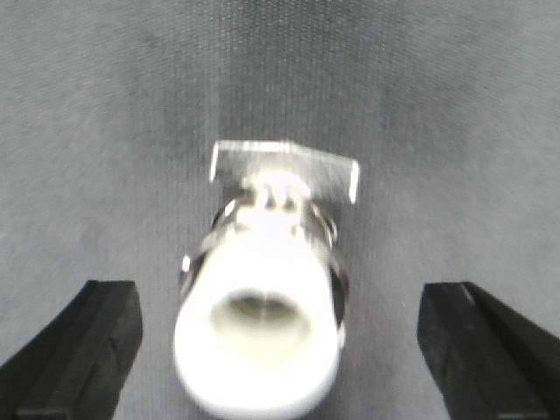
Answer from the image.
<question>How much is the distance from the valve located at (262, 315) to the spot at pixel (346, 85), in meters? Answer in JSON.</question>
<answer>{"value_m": 0.095}</answer>
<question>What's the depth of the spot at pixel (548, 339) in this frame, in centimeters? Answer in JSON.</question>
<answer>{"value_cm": 8.1}</answer>
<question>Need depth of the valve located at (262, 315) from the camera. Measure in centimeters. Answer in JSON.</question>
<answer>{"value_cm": 14.4}</answer>
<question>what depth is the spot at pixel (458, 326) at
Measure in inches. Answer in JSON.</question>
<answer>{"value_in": 3.7}</answer>
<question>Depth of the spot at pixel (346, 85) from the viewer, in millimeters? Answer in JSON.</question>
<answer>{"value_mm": 174}</answer>
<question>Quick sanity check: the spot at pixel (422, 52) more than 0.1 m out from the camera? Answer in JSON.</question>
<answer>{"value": true}</answer>
